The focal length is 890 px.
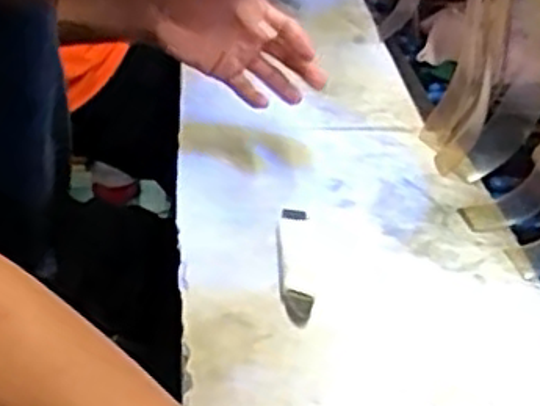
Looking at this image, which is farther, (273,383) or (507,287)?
(507,287)

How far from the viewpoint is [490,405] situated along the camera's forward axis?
1.940 feet

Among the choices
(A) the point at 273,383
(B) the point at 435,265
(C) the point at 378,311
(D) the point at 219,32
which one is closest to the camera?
(A) the point at 273,383

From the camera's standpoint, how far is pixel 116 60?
140.5cm

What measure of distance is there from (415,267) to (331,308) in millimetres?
105

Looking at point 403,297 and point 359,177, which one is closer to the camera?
point 403,297

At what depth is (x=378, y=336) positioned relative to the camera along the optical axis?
2.144ft

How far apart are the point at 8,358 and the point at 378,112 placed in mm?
723

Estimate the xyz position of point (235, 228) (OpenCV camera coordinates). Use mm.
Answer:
(-30, 23, 786)

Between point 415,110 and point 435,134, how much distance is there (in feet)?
0.249

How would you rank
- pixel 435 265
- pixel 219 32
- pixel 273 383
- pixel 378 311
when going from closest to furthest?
1. pixel 273 383
2. pixel 378 311
3. pixel 435 265
4. pixel 219 32

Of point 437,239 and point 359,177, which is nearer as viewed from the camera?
point 437,239

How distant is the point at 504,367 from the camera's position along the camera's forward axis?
2.047 ft

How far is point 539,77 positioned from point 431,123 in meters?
0.320

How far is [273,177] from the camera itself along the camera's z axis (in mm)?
864

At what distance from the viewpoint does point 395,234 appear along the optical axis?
795 mm

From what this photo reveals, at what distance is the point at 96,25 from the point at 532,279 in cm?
48.2

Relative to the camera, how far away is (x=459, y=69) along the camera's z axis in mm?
1233

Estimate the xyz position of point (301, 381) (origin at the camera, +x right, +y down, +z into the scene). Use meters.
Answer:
(0.021, 0.121, 0.595)

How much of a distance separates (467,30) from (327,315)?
2.162ft

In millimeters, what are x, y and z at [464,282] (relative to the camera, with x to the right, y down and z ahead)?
(162, 66, 729)

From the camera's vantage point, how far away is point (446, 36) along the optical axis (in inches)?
49.11

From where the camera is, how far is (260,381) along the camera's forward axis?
1.951 feet
